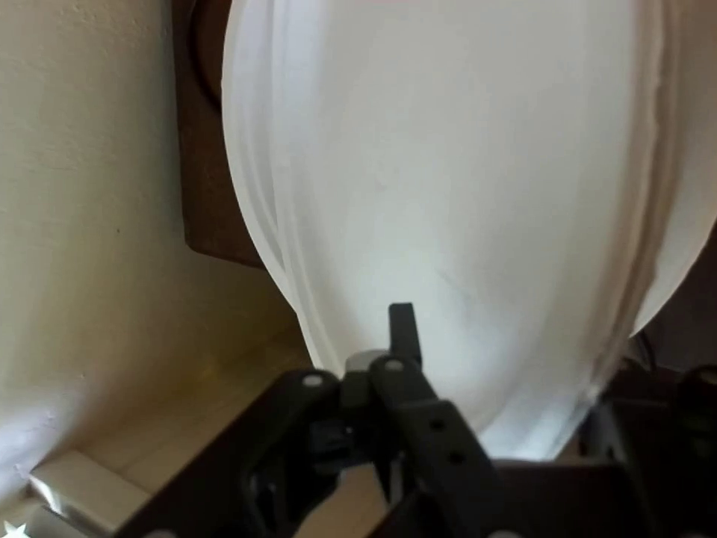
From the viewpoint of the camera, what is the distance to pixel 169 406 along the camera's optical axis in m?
0.47

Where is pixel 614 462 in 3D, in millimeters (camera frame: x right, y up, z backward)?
(45, -34, -94)

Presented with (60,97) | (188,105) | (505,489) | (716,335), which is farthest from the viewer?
(188,105)

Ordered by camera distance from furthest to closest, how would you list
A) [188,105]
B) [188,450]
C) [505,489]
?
[188,450] → [188,105] → [505,489]

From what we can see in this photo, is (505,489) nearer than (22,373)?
Yes

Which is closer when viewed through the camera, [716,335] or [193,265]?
[716,335]

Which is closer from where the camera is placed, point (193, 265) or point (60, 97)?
point (60, 97)

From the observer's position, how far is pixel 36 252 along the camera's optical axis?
34.3cm

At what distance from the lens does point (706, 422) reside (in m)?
0.11

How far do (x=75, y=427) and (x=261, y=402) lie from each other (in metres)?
0.35

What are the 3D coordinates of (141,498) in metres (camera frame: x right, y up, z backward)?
(-0.144, -0.152, -0.369)

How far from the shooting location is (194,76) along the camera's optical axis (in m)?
0.36

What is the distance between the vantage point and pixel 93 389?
40.5 centimetres

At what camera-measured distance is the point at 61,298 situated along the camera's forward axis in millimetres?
366

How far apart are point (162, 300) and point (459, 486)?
39.5cm

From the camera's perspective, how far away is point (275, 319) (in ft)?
1.90

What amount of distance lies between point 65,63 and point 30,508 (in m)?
0.28

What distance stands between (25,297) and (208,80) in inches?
6.94

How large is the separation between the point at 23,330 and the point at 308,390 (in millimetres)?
309

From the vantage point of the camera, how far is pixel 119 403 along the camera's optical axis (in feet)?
1.41

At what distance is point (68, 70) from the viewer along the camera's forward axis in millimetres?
330

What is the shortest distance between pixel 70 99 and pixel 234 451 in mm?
313

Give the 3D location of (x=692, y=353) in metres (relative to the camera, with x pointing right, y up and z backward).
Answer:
(0.158, -0.040, -0.254)
